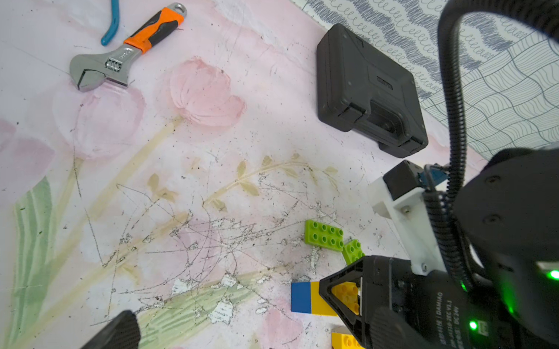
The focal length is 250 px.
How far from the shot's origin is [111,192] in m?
0.24

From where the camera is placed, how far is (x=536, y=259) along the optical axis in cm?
9.7

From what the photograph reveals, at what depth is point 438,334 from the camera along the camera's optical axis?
0.17 meters

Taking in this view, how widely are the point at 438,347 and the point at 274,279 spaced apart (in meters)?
0.18

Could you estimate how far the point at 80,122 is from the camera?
0.808 ft

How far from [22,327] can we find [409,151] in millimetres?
601

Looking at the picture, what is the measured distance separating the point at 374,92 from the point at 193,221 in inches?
15.01

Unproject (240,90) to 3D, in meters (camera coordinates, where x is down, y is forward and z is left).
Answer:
(-0.122, 0.386, 0.064)

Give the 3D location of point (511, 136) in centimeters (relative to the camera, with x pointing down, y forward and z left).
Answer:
(-10.2, 80.3, -66.8)

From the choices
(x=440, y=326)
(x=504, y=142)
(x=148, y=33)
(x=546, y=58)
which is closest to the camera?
(x=440, y=326)

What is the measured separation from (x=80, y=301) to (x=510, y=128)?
1.03 metres

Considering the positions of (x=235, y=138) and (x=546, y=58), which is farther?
(x=546, y=58)

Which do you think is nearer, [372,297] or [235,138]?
[372,297]

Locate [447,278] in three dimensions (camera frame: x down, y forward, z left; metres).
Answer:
(0.067, 0.181, -0.113)

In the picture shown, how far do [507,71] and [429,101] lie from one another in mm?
155

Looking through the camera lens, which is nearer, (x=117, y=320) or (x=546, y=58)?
(x=117, y=320)

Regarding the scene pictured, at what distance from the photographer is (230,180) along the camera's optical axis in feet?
1.06

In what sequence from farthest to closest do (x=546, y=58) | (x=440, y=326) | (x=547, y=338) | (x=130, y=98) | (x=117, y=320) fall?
(x=546, y=58) → (x=130, y=98) → (x=440, y=326) → (x=547, y=338) → (x=117, y=320)

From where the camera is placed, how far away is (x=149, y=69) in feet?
1.02

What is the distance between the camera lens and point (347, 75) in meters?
0.44

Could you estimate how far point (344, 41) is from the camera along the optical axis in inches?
18.84

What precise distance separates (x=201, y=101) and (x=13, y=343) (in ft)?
0.96

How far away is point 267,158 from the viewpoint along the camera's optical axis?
369mm
